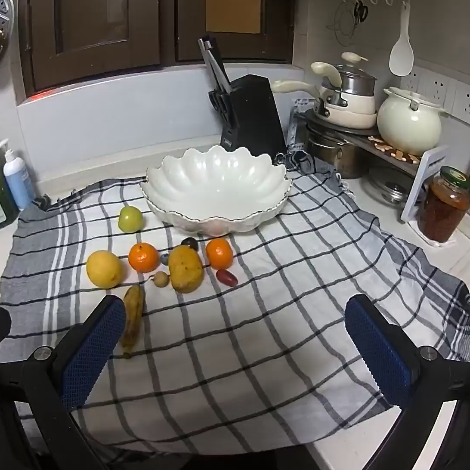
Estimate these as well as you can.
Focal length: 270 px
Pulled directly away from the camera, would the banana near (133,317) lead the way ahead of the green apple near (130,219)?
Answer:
no
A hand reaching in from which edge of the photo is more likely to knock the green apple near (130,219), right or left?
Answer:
left
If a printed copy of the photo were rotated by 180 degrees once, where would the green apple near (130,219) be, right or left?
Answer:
right
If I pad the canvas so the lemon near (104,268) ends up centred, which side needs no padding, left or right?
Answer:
right
